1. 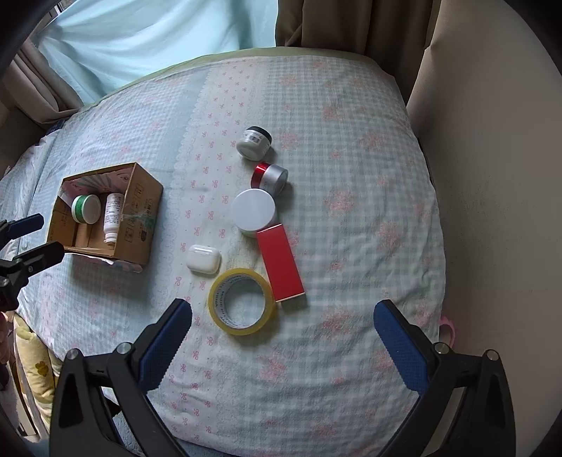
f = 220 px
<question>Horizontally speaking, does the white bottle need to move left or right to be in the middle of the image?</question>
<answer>right</answer>
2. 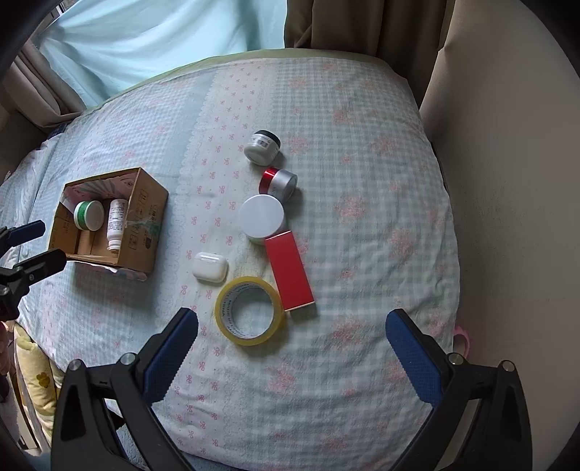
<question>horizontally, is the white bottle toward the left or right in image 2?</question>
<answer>left</answer>
